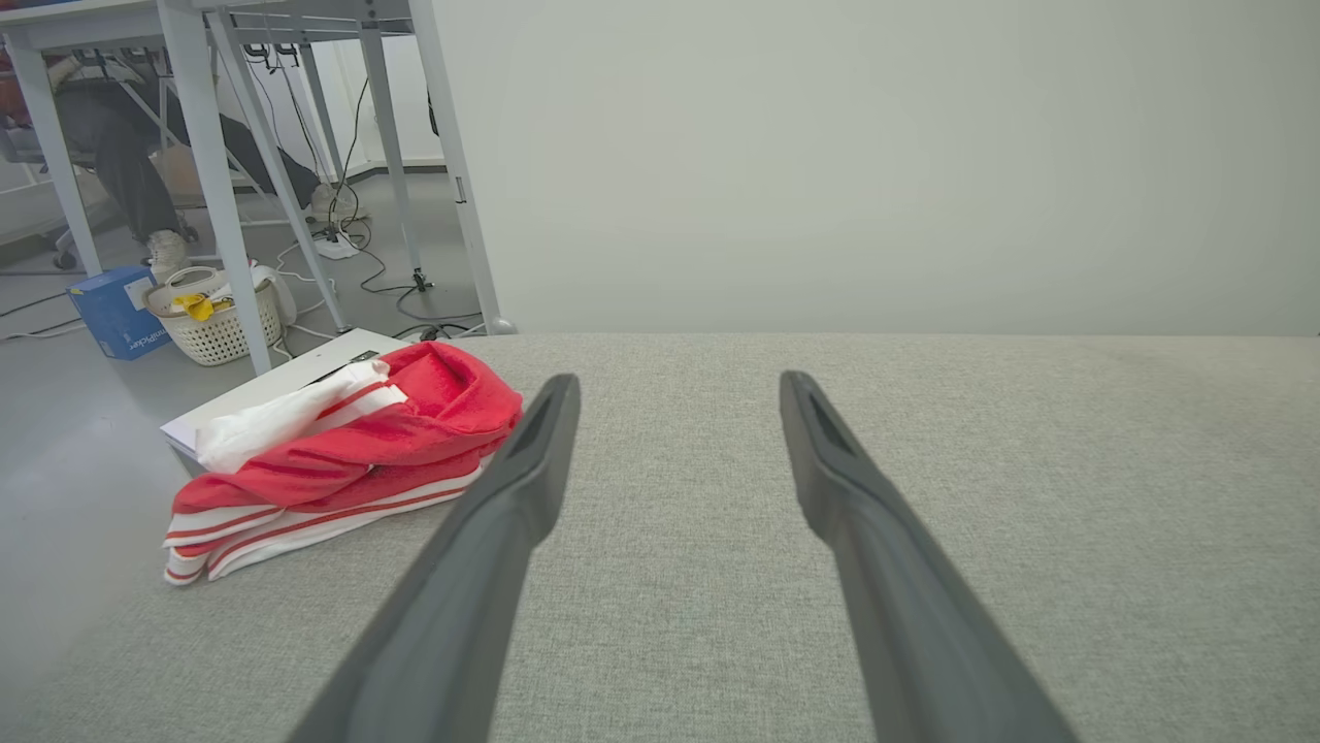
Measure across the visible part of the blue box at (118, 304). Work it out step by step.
Physical size ≈ 19.1 cm
Edge pixels: (105, 273), (140, 354)
Apparent size = √((140 − 105)² + (354 − 273)²) = 88 px
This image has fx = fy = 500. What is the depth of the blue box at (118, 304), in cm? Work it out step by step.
Depth = focal length × physical size ÷ apparent size = 500 × 19.1 ÷ 88 = 108.5 cm
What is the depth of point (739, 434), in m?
0.316
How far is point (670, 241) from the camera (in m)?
0.625
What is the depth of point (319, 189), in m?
1.808
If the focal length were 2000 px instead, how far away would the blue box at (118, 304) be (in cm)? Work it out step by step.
Depth = focal length × physical size ÷ apparent size = 2000 × 19.1 ÷ 88 = 434.1 cm
